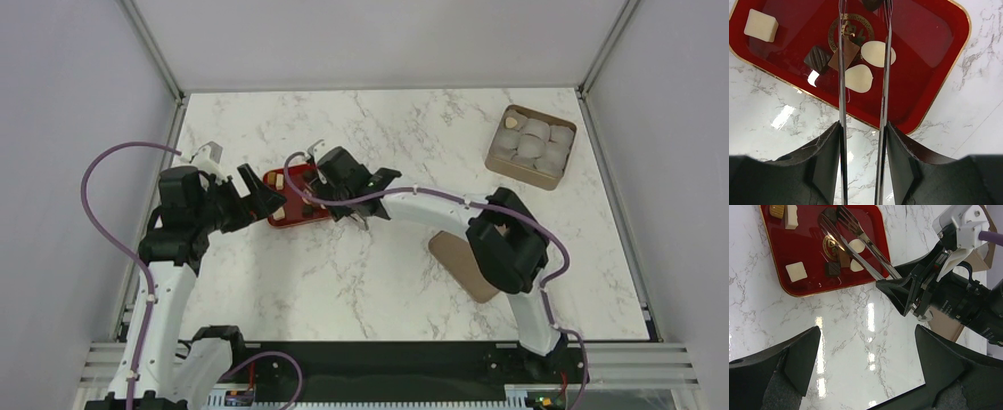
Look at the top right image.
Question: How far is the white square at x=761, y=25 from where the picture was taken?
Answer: approximately 17.7cm

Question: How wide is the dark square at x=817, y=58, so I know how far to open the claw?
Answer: approximately 2.6cm

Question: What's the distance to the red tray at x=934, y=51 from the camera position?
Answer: approximately 20.7cm

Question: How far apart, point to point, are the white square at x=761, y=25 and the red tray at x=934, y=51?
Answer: approximately 20.1cm

